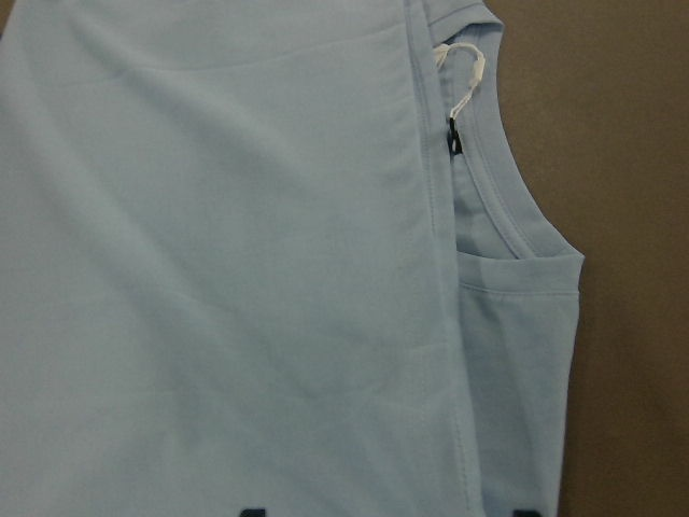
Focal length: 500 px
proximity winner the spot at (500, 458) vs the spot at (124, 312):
the spot at (500, 458)
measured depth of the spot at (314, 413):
23.3cm
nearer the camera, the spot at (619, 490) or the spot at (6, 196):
the spot at (619, 490)
